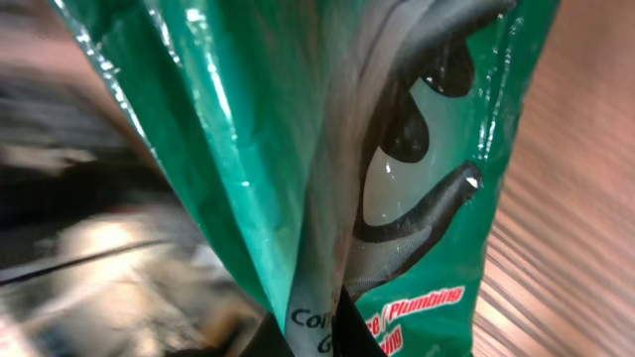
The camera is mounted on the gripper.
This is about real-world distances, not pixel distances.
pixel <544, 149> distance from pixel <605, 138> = 2 cm
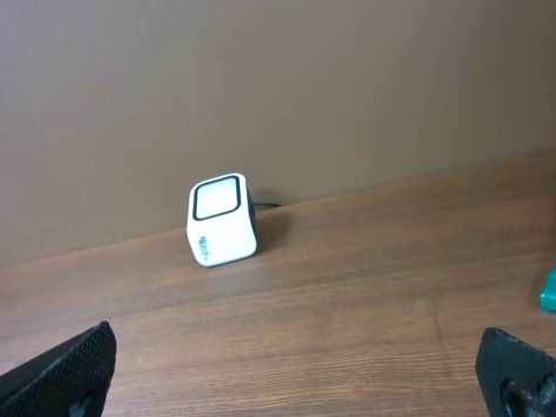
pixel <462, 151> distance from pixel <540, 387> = 58 cm
